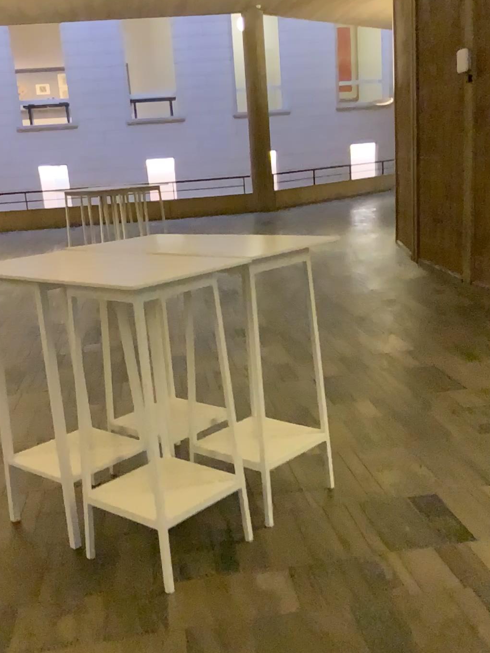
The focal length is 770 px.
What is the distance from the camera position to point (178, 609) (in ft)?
8.82

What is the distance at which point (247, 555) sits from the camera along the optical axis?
9.97ft

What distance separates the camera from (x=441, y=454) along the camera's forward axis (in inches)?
153

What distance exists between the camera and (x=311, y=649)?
241 cm

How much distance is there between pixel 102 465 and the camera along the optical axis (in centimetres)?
337

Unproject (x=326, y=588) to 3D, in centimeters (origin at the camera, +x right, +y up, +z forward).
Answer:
(30, -96, 276)

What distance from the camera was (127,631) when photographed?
259 cm

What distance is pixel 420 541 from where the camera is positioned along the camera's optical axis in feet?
10.0

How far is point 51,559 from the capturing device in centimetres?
311

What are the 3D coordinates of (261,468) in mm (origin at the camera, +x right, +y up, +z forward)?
(70, -610, 3250)

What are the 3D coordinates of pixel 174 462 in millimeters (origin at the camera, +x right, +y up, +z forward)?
(-301, -582, 3268)

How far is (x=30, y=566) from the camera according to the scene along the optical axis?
10.1ft
